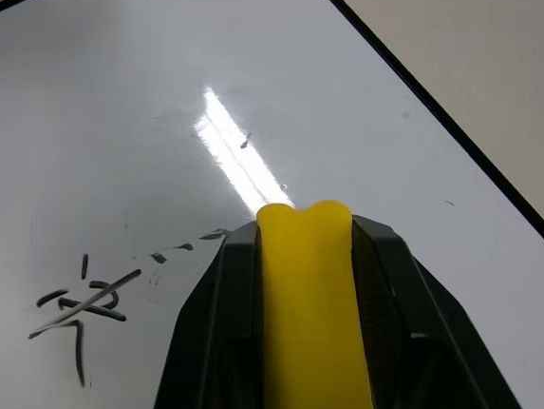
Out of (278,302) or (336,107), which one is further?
(336,107)

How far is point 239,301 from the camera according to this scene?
67mm

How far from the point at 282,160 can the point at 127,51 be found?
7.8 centimetres

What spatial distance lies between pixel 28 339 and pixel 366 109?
0.455ft

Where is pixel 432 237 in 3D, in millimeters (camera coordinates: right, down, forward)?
(53, 11, 125)

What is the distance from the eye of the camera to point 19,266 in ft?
0.405

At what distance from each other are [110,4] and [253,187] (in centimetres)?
10.4

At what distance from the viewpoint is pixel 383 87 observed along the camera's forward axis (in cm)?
14.2

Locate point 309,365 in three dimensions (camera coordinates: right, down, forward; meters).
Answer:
(0.008, 0.034, 0.078)

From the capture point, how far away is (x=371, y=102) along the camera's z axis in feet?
0.460

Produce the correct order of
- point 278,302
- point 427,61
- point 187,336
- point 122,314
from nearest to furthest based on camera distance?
point 187,336
point 278,302
point 122,314
point 427,61

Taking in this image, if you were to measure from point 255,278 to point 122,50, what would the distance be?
0.394 ft

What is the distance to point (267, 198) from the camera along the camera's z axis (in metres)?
0.129

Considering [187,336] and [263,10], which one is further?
[263,10]

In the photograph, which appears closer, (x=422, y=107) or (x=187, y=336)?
(x=187, y=336)

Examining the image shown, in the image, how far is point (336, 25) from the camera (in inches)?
5.95

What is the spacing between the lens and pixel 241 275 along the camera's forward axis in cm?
7.3

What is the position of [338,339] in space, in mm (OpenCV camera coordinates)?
(14, 29, 81)

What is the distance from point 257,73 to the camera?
144 mm

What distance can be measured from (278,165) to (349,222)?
46 millimetres

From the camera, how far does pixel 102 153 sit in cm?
13.5

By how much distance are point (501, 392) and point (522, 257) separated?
84mm

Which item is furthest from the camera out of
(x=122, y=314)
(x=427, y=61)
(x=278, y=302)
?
(x=427, y=61)
